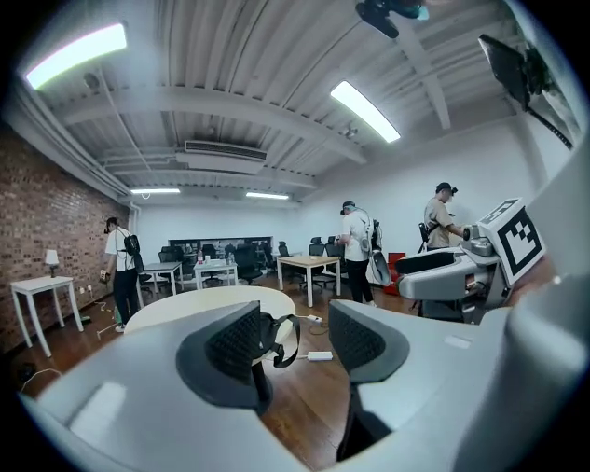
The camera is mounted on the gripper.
Query: Check whether the distant bag near [272, 337] lies at a greater depth than point [267, 166].
Result: no
Query: If I drew a straight line from the distant bag near [272, 337] to point [320, 282], how long would it be in cm? Reply in plain English.
Result: Roughly 299 centimetres in a straight line.
Query: Which of these is closer to the viewer: point [168, 206] or point [381, 223]? Reply in plain English.
Result: Looks like point [381, 223].
Query: which is nearer, point [320, 282] or point [175, 155]
Reply in plain English.
Result: Looks like point [175, 155].
